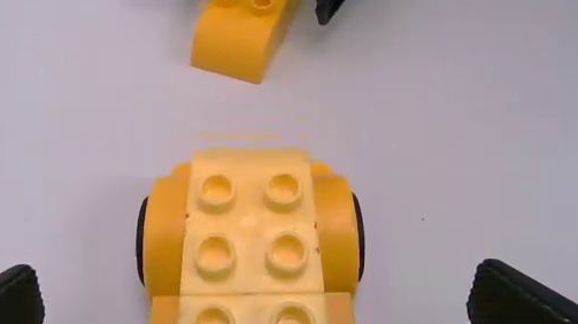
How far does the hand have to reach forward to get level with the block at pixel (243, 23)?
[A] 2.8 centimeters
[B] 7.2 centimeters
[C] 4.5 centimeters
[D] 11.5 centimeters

D

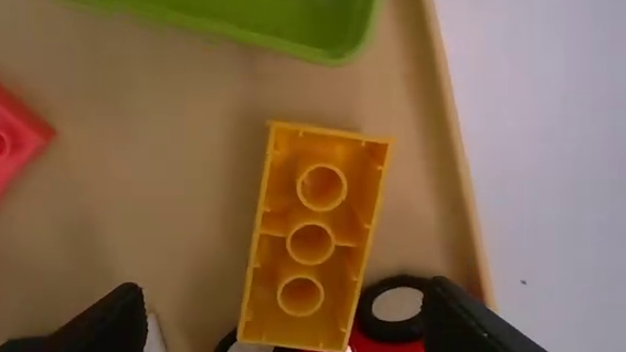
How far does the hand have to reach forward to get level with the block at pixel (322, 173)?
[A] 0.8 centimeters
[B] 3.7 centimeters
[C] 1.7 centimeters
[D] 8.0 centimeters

B

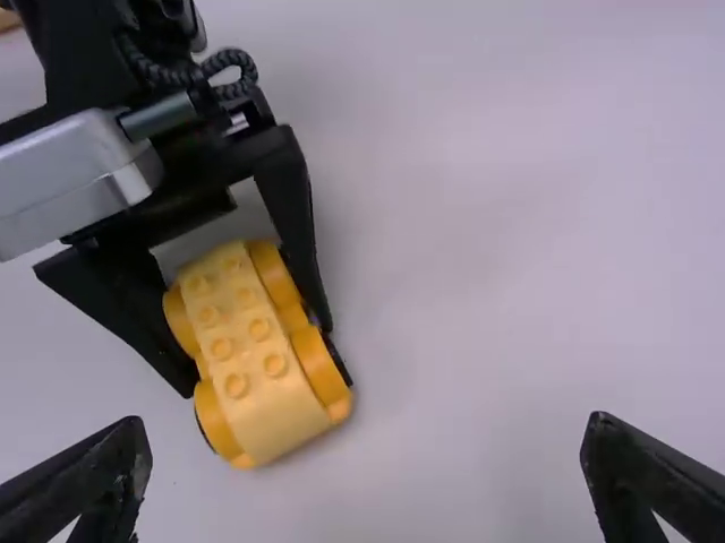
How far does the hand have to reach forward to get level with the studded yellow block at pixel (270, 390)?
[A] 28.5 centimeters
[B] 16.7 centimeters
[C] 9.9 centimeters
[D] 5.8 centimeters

D

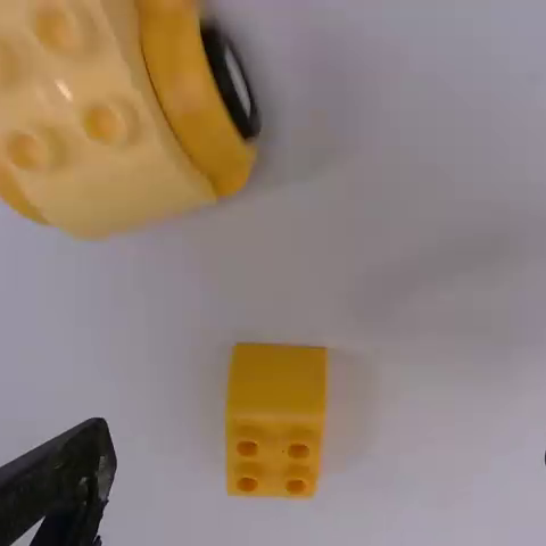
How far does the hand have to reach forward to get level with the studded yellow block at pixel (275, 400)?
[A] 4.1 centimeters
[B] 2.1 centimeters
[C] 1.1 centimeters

A

